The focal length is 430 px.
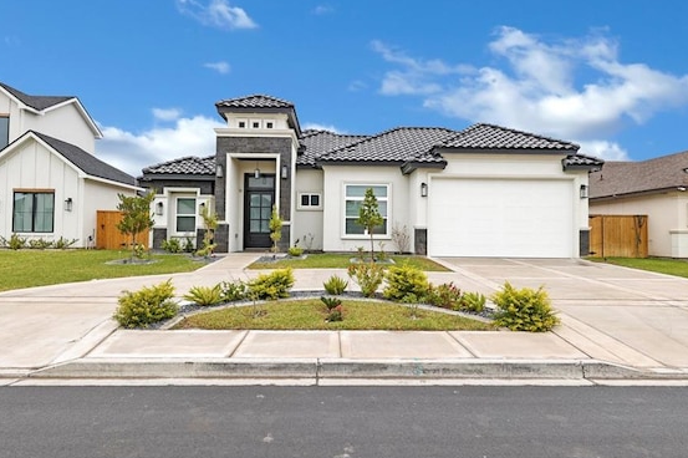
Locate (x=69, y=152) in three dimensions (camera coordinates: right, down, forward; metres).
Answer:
(-13.62, -3.79, 21.04)

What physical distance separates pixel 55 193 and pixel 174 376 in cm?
1913

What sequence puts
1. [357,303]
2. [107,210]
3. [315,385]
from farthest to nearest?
[107,210], [357,303], [315,385]

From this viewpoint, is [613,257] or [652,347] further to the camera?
[613,257]

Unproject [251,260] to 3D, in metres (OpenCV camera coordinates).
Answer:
(-3.14, 1.08, 14.54)

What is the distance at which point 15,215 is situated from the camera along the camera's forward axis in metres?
19.8

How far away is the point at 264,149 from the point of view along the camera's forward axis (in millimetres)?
16849

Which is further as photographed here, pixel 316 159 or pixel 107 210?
pixel 107 210

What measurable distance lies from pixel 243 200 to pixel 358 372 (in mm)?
14543

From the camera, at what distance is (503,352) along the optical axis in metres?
5.23

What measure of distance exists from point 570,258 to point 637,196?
7158mm

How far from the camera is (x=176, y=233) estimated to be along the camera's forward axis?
19.3 m

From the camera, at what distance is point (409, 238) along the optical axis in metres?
17.0

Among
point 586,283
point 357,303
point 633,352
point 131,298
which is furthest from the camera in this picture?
point 586,283

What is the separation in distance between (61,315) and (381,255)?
9.42 m

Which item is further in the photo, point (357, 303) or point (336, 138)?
point (336, 138)

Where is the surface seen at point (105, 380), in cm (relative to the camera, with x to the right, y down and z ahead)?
(-261, 165, 466)

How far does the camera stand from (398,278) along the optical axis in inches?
313

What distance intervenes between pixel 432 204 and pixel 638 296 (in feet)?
27.2

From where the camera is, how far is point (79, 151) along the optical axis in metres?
23.8

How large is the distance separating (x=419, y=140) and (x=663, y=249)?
1172cm

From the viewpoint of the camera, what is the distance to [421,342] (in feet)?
18.4

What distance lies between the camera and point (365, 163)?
17283 mm
